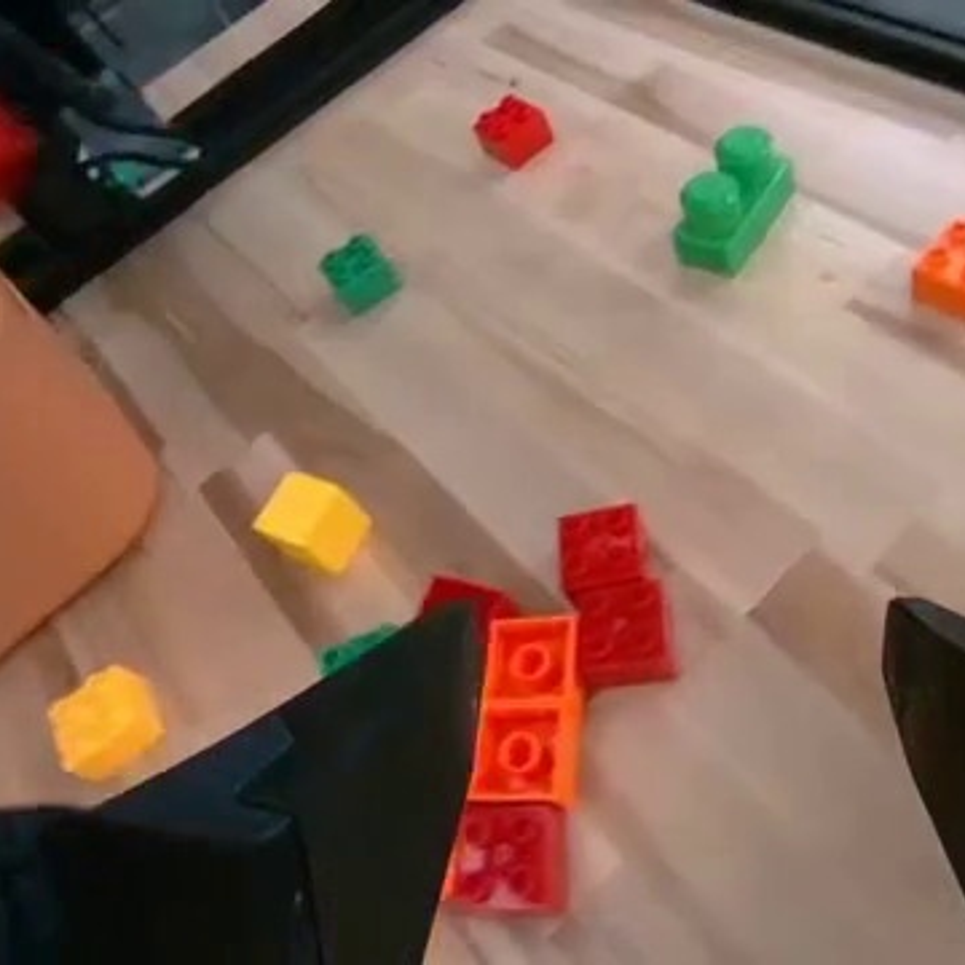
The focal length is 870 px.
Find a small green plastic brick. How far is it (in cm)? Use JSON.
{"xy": [735, 199], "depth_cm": 38.9}
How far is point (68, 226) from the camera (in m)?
0.54
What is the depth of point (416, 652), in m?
0.09
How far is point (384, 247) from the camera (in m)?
0.49
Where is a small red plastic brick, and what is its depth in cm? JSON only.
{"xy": [516, 132], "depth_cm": 48.5}
